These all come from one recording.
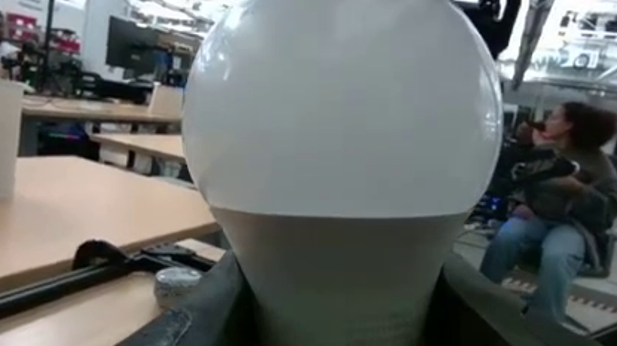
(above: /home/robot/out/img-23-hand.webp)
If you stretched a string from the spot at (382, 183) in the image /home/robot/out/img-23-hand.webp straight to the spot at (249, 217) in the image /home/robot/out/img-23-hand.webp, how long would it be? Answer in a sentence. The distance is about 0.020 meters.
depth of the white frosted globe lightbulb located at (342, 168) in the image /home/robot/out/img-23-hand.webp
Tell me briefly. About 0.065 meters.
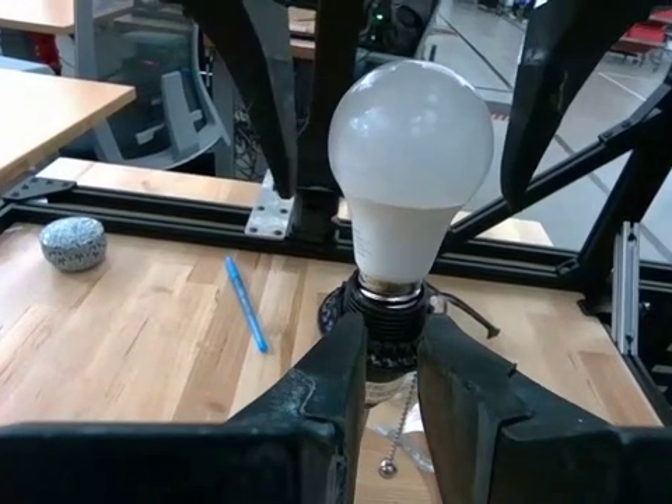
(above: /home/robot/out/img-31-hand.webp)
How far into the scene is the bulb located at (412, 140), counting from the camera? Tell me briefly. Approximately 0.143 meters.
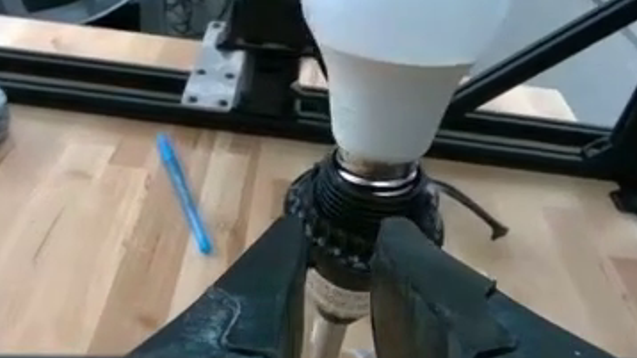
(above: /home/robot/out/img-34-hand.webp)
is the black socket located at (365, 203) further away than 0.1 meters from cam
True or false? True
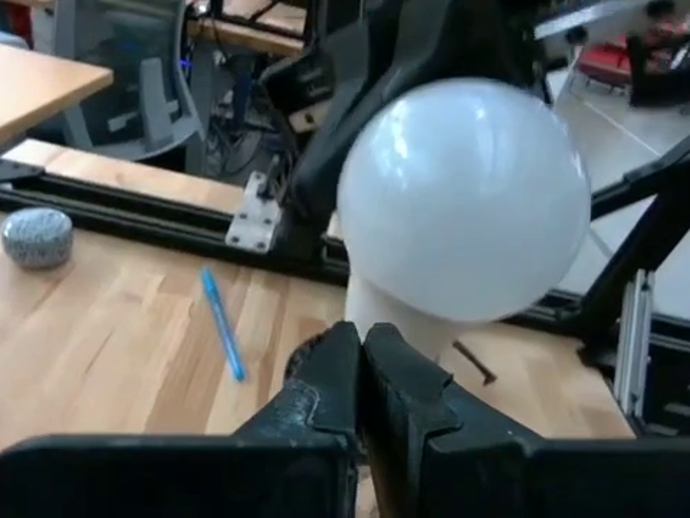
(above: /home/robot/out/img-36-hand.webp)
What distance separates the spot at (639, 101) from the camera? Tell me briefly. Maybe 0.144 meters.
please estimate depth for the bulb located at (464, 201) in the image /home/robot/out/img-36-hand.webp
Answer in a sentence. That's 0.108 meters.
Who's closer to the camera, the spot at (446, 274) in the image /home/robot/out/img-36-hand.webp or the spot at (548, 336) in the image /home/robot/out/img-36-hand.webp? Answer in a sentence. The spot at (446, 274) in the image /home/robot/out/img-36-hand.webp is closest.
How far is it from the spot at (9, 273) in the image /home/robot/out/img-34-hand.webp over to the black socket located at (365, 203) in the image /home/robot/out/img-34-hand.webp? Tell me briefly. Approximately 0.328 meters.
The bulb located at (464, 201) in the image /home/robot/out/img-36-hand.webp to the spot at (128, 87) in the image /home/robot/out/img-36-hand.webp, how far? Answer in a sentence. The distance is about 1.449 meters.
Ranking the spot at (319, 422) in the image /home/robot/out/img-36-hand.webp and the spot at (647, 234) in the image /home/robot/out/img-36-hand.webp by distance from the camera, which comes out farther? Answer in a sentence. The spot at (647, 234) in the image /home/robot/out/img-36-hand.webp is further away.
